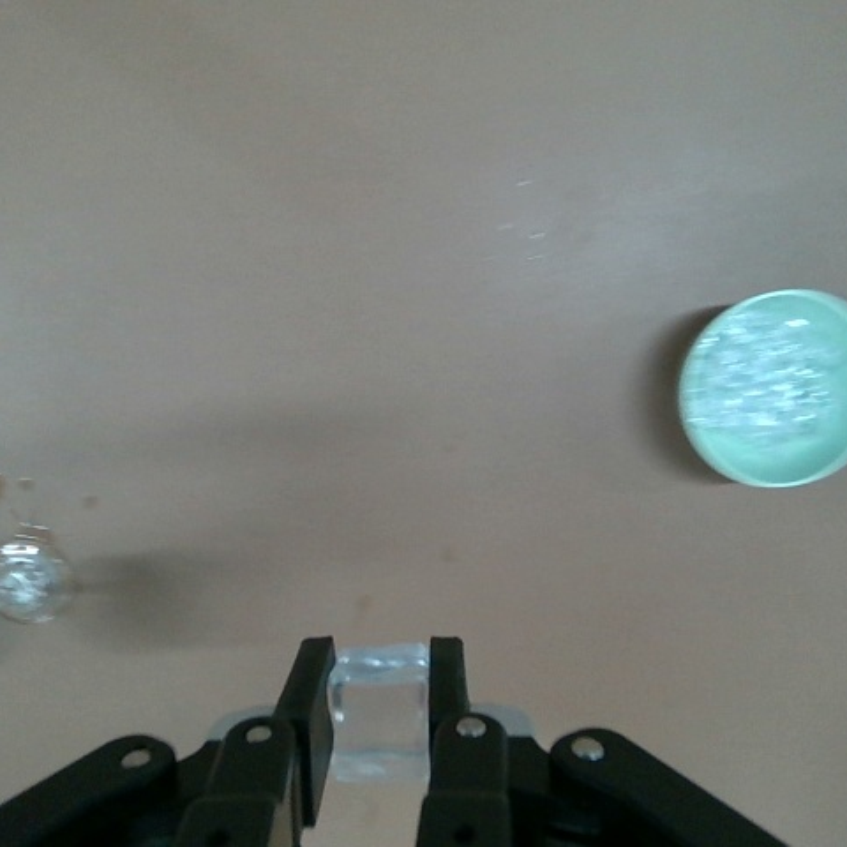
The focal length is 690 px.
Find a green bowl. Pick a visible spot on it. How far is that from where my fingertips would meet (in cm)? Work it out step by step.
Where the fingertips would meet: pixel (380, 675), depth ≈ 16.4 cm
Green bowl: pixel (784, 378), depth ≈ 48.9 cm
Ahead = object depth - fingertip depth = 48.9 - 16.4 = 32.5 cm
Right of the fingertips ≈ 26.9 cm
Down from the fingertips ≈ -9.4 cm
Distance = sqrt(ahead^2 + right^2 + down^2) = sqrt(32.5^2 + 26.9^2 + (-9.4)^2) = 43.2 cm
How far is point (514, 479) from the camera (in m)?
0.52
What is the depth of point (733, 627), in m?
0.54
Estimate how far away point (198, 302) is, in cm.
50.5
